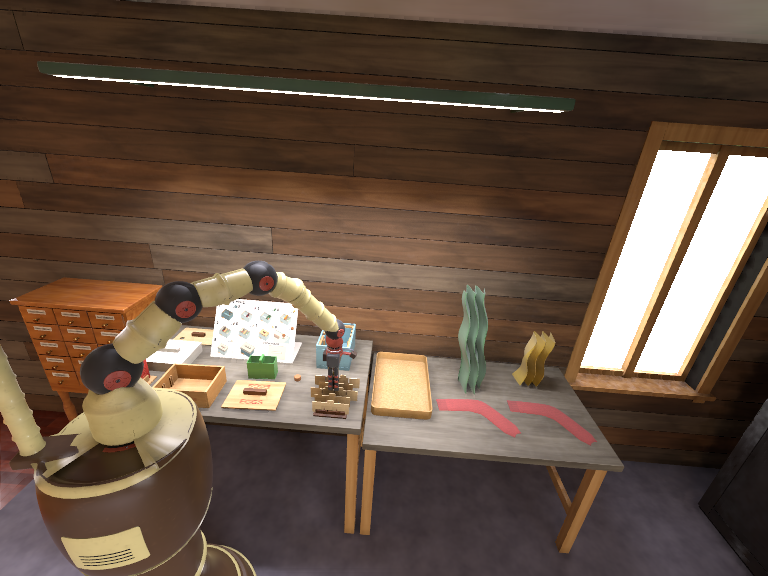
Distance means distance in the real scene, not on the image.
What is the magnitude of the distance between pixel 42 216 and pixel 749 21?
10.206ft

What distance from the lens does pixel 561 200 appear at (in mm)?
1653

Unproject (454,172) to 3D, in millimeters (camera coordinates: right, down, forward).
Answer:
(329, -539, 1623)

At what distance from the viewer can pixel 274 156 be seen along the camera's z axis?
163.3 centimetres

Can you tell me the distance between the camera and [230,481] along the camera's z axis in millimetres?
1991

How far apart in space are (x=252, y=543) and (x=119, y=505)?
1.170 m

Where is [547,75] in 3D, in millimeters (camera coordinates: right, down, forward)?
(682, -886, 1451)

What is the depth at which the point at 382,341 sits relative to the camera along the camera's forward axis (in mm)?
2020

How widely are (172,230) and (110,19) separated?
35.14 inches

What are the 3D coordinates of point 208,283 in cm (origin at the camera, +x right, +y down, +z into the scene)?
(-48.6, -1.2, 96.5)

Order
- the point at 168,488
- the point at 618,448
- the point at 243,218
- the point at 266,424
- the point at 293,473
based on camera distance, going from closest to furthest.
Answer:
the point at 168,488 → the point at 266,424 → the point at 243,218 → the point at 293,473 → the point at 618,448

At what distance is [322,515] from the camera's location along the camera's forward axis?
1.850 m

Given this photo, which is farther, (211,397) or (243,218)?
(243,218)

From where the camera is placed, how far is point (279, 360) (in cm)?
176.4

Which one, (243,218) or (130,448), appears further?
(243,218)

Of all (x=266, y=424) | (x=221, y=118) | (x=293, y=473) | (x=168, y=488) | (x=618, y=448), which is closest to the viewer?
(x=168, y=488)

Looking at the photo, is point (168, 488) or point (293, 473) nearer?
point (168, 488)

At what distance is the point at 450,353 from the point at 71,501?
5.451 feet

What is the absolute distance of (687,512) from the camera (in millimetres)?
2002

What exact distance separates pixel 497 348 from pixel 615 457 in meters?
0.725

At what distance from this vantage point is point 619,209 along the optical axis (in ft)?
5.438

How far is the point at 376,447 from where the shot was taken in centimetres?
144.6

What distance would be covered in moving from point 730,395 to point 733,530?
0.711m
